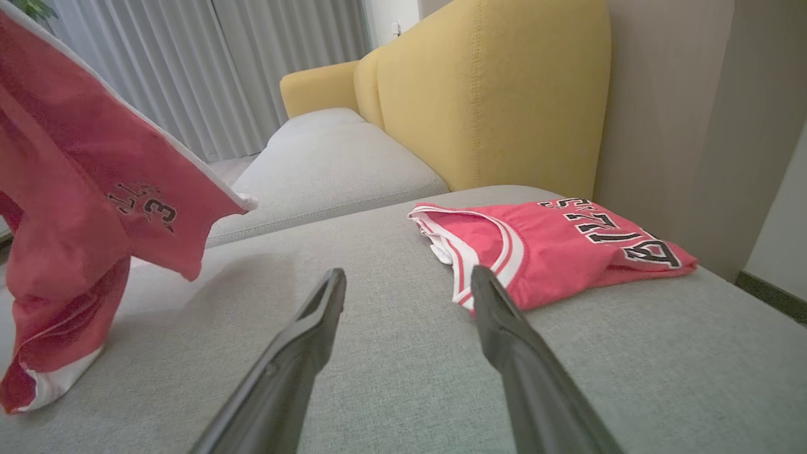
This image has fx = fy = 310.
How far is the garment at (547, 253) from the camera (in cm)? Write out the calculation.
Actual size ≈ 21.2 cm
Edge pixels: (438, 257), (683, 250)
Apparent size = sqrt((683 - 438)^2 + (257 - 250)^2) = 245 px
Distance from the camera = focal length * actual size / apparent size = 310 * 21.2 / 245 = 26.8 cm
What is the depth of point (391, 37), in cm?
222.1
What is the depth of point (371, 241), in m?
0.36
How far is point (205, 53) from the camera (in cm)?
288.0
